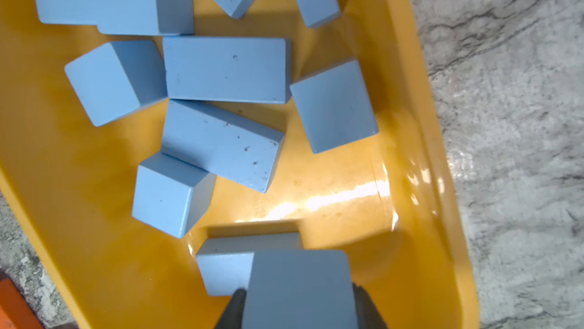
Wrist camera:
Operator: In the picture, would the light blue block seen at (x=216, y=69) be moved right or left to get to the yellow tray seen at (x=368, y=196)?
Robot: right
Operator: Keeping the light blue block seen at (x=216, y=69) where it is, which way must the blue cube seen at (x=331, y=97) be moved to reach it, right or left?
Robot: left
Operator: Does the blue cube seen at (x=331, y=97) span less than 7 cm in width? True or false?
Robot: true
Operator: On screen, is the yellow tray seen at (x=368, y=196) positioned down or up compared with the blue cube seen at (x=331, y=97)?
Robot: down
Operator: On screen, relative to the light blue block seen at (x=216, y=69), is the yellow tray seen at (x=368, y=196) up or down?
Robot: down
